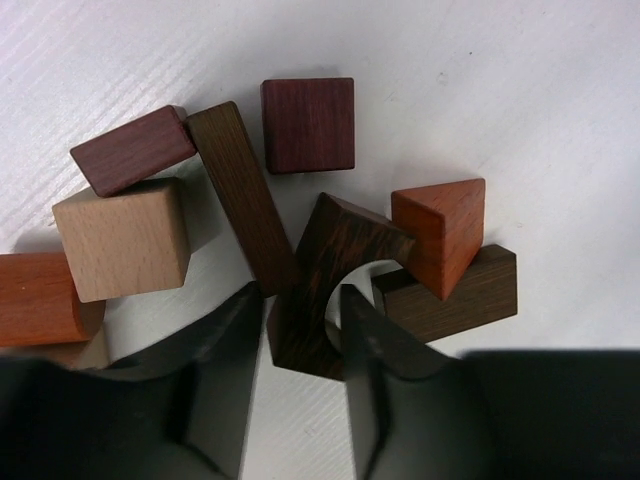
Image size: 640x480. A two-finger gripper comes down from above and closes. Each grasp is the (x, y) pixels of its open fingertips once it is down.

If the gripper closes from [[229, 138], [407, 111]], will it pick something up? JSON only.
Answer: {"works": false, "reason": "blocked"}

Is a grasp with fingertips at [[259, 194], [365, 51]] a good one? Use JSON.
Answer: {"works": false, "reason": "blocked"}

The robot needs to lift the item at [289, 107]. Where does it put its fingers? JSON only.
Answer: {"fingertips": [[253, 43], [340, 198]]}

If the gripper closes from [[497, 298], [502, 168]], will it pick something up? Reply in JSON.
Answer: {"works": false, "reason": "misses"}

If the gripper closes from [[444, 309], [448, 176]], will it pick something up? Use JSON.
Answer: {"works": true}

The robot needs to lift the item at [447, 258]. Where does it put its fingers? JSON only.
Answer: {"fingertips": [[429, 323], [454, 162]]}

